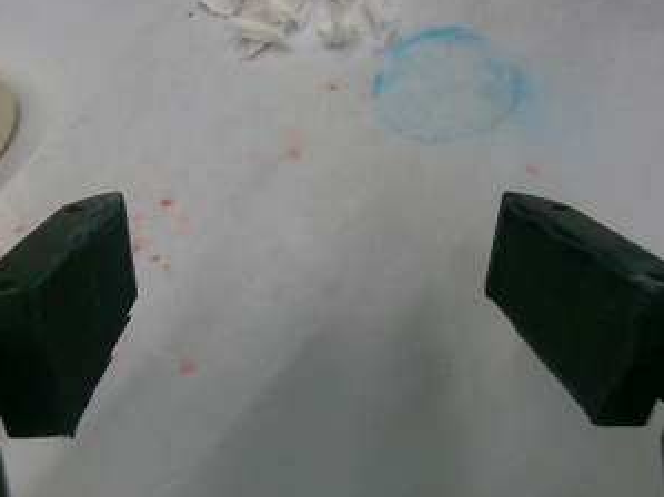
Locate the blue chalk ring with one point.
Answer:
[447, 87]

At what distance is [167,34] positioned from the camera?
0.20 metres

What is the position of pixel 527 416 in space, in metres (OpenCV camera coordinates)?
(0.043, 0.037, 0.111)

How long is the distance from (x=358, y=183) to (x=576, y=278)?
0.08 meters

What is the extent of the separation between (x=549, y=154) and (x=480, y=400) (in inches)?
2.83

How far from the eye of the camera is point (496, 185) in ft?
0.46

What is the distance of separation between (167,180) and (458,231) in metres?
0.10

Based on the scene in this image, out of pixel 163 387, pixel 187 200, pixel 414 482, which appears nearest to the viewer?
pixel 414 482

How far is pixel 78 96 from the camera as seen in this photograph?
0.19 metres

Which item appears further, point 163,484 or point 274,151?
point 274,151

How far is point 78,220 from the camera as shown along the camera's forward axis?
0.09 meters

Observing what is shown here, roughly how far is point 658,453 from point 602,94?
97 mm

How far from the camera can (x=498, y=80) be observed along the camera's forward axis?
0.510ft

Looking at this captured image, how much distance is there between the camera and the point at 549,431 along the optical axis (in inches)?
4.29

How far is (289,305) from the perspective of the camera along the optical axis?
0.437ft

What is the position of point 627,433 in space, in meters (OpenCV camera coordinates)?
(0.062, 0.039, 0.107)

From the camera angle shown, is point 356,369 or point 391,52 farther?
point 391,52

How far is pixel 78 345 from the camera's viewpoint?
0.08 metres
